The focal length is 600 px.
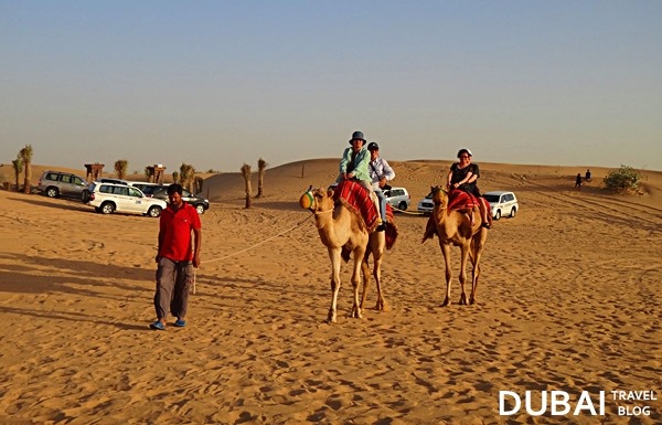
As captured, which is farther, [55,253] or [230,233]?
[230,233]

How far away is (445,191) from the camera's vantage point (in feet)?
34.4

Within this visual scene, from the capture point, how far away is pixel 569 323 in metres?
9.50

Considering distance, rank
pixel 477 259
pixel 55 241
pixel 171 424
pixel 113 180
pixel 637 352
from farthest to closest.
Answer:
pixel 113 180
pixel 55 241
pixel 477 259
pixel 637 352
pixel 171 424

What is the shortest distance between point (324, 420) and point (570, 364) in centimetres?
344

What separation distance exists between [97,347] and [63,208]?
27381 mm

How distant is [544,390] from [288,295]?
6.33 metres

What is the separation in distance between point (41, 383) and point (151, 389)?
1246 millimetres

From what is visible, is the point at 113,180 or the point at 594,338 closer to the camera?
the point at 594,338

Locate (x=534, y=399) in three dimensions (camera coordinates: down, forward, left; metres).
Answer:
(1.86, 5.96, -2.03)

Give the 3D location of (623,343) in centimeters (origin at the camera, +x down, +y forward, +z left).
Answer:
(180, 822, -402)

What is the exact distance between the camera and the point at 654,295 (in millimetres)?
12312

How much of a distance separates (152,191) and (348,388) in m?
31.2

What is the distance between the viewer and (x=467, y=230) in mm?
10992

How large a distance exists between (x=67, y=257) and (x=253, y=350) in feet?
31.7

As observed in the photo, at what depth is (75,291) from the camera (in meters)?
11.4

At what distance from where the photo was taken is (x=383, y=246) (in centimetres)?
1078

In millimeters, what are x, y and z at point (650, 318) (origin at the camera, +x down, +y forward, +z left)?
(1755, 9914, -5293)

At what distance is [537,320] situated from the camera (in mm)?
9742

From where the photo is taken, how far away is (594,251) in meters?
21.7

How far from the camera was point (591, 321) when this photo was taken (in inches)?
380

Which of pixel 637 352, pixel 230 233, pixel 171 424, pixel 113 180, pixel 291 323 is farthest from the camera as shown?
pixel 113 180

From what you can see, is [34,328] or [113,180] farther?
[113,180]
